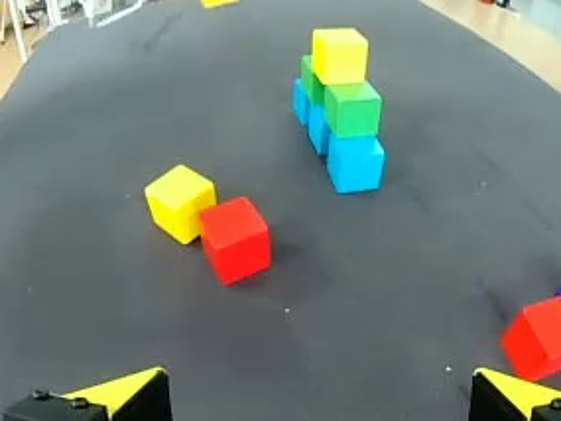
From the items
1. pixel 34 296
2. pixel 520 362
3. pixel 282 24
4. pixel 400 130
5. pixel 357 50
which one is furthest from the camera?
pixel 282 24

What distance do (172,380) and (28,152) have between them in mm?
271

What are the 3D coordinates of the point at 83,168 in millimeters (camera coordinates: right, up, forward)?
(-158, 35, 307)

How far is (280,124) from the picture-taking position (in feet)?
1.109

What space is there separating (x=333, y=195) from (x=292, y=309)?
0.302 ft

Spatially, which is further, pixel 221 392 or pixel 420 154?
pixel 420 154

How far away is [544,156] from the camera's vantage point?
0.304 metres

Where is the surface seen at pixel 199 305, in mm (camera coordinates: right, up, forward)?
(-43, -49, 211)

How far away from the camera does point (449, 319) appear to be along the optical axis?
19.7cm

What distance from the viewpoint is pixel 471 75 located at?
16.56 inches

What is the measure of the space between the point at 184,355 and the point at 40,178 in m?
0.210

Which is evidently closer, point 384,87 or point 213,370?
point 213,370

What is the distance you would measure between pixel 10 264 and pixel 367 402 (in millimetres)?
234

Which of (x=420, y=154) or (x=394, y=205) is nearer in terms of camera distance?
(x=394, y=205)

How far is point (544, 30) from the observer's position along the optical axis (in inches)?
117.83

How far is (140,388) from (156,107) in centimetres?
32.4

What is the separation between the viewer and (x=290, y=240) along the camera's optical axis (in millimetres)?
243

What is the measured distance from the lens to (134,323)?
7.99 inches

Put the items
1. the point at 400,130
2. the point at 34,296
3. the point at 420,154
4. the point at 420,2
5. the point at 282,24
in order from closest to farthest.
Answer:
the point at 34,296
the point at 420,154
the point at 400,130
the point at 282,24
the point at 420,2

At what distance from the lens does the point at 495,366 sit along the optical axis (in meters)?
0.174

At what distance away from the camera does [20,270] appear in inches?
9.08

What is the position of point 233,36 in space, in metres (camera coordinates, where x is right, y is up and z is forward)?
(-0.066, 0.225, 0.504)

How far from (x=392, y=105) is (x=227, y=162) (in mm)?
164
